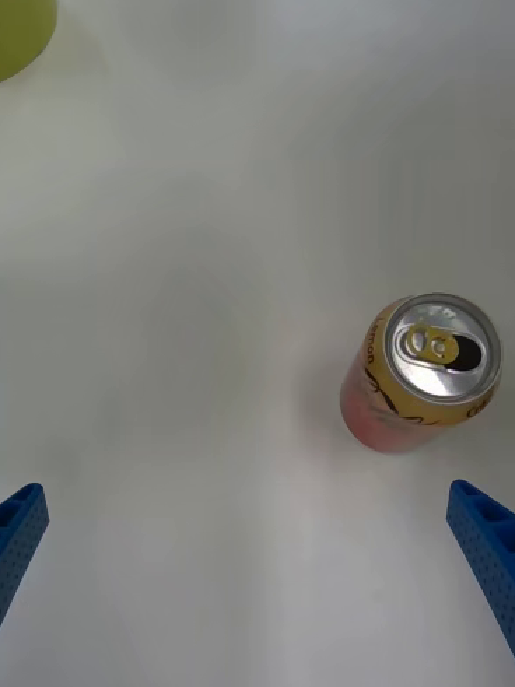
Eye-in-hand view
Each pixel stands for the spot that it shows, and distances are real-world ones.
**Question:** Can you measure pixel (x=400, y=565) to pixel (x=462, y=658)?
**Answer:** They're about 2.3 inches apart.

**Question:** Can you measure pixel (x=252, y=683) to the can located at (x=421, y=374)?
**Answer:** They're about 8.2 inches apart.

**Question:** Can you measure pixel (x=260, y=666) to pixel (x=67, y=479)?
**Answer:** They're about 6.5 inches apart.

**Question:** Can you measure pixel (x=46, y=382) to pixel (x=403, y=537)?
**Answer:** They're about 10.1 inches apart.

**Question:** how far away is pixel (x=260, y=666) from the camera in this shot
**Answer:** Roughly 12.5 inches.

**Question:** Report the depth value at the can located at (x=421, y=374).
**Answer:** It's roughly 9.8 inches from the lens.

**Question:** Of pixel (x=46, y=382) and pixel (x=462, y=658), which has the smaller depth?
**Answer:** Pixel (x=462, y=658), I think.

